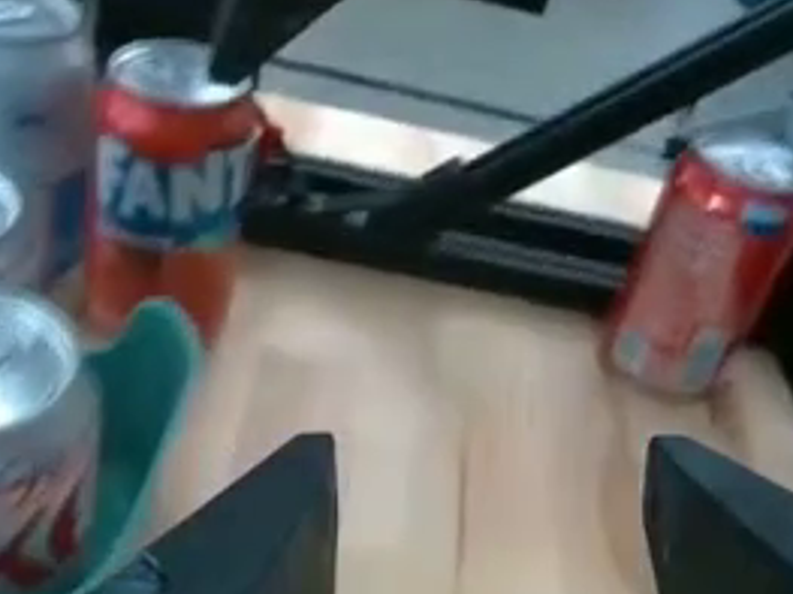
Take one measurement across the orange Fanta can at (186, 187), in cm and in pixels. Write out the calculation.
Physical span: about 5.9 cm
Opposite edges: (99, 182), (249, 191)
Apparent span = sqrt((249 - 99)^2 + (191 - 182)^2) = 150 px
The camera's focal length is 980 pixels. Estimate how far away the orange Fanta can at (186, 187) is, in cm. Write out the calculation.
Depth = focal length * physical span / apparent span = 980 * 5.9 / 150 = 38.5 cm
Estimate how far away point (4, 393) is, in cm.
22.5
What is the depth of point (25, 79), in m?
0.381
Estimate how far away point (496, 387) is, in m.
0.464
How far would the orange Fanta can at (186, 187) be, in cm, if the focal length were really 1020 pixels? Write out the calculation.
Depth = focal length * physical span / apparent span = 1020 * 5.9 / 150 = 40.1 cm
